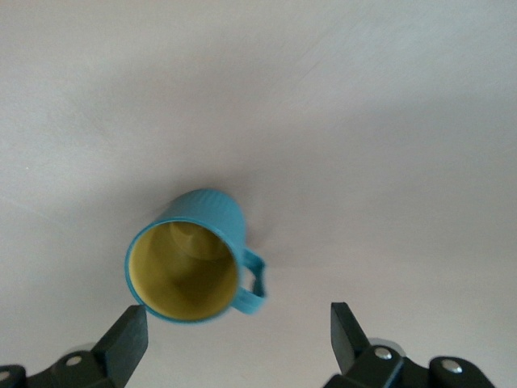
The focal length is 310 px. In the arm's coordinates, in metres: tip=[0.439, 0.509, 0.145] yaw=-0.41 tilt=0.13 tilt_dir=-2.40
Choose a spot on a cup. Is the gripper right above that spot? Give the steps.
Cup: pixel (190, 259)
Spot straight below the gripper: (256, 217)
Gap right in the picture: about -0.064 m
Gap up in the picture: about -0.034 m
Picture right, in the arm's axes = (cos(yaw), sin(yaw)) = (cos(-0.41), sin(-0.41)) = (0.917, -0.399)
Picture up, in the arm's axes = (-sin(yaw), cos(yaw)) = (0.399, 0.917)
Move = gap right * picture right + gap up * picture up = -0.064 * (0.917, -0.399) + (-0.034) * (0.399, 0.917) = (-0.072, -0.006) m
New position = tip + move = (0.439, 0.509) + (-0.072, -0.006) = (0.367, 0.503) m
Length of the move = sqrt((-0.072)^2 + (-0.006)^2) = 0.072 m
Lined up (within 0.02 m)? 0.072 >= 0.02, so no
